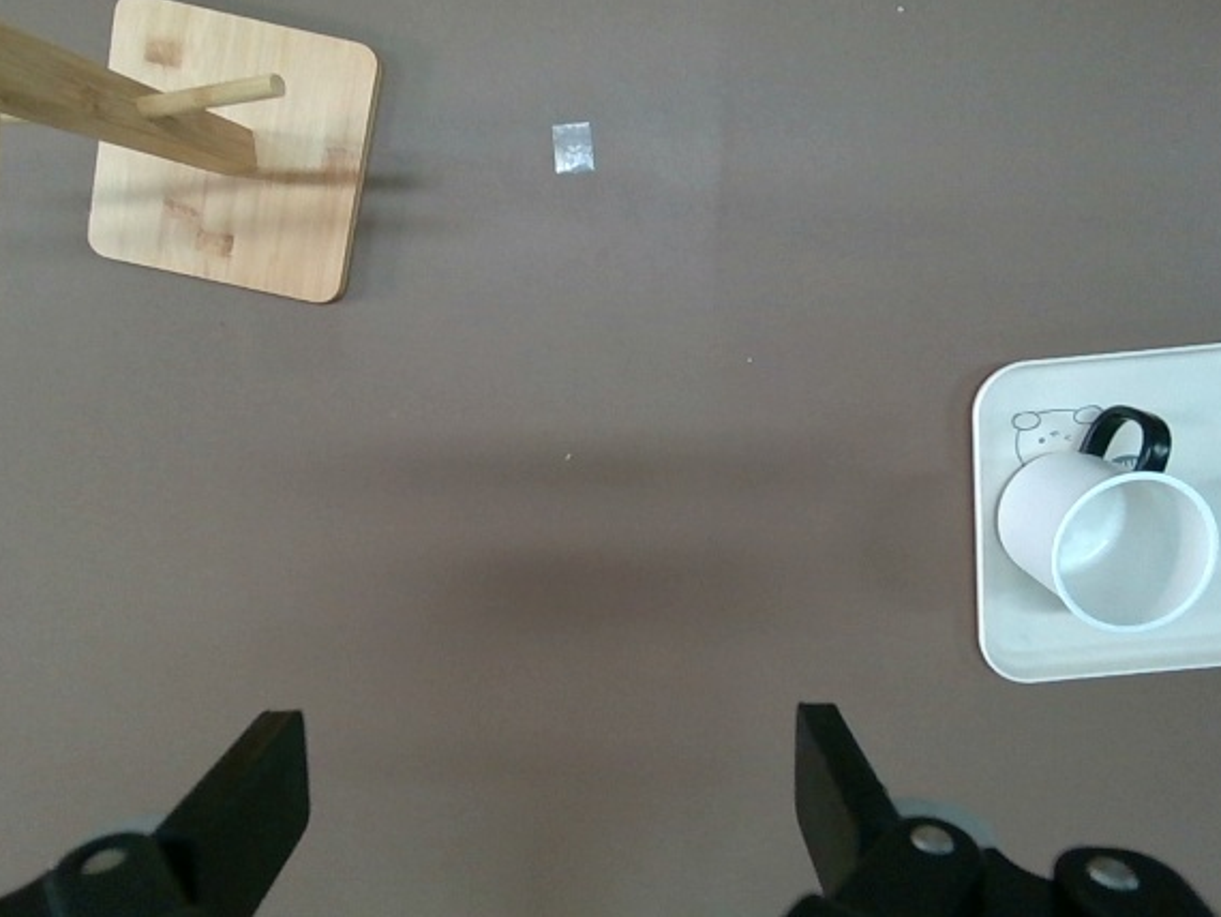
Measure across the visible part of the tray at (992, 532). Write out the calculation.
Physical size ≈ 22.0 cm
Edges: (1127, 352), (1137, 673)
Apparent size = √((1137 − 1127)² + (673 − 352)²) = 321 px
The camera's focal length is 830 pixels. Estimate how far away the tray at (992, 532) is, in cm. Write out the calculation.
Depth = focal length × physical size ÷ apparent size = 830 × 22.0 ÷ 321 = 56.9 cm
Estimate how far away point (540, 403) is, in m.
0.536
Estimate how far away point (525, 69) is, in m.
0.506
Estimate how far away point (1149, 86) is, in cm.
50.9
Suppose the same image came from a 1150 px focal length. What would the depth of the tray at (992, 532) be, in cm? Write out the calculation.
Depth = focal length × physical size ÷ apparent size = 1150 × 22.0 ÷ 321 = 78.8 cm
